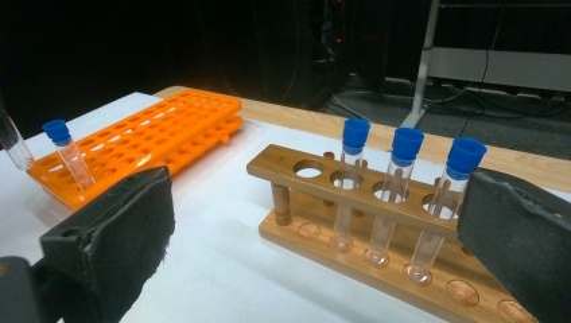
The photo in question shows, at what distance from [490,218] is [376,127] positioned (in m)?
0.405

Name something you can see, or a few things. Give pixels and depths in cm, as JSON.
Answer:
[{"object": "wooden rack", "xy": [303, 233], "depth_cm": 25.8}]

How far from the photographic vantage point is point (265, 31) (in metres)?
1.479

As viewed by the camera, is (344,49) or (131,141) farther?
(344,49)

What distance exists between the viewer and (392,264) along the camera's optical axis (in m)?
0.223

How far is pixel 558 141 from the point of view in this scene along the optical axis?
53.90 inches

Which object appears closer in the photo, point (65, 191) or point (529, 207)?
point (529, 207)

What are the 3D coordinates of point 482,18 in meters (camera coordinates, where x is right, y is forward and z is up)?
(1.035, 1.517, 0.748)

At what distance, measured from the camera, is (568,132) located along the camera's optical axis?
1425 millimetres

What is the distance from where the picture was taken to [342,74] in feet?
6.864

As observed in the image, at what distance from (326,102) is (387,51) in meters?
0.529

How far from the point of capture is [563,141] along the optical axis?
4.480 feet

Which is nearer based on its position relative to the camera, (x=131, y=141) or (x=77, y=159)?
(x=77, y=159)

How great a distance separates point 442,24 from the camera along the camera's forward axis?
1.618 m

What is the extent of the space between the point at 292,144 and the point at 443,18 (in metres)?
1.662

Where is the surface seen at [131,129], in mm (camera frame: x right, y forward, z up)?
(-203, 385, 41)

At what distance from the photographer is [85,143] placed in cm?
36.4
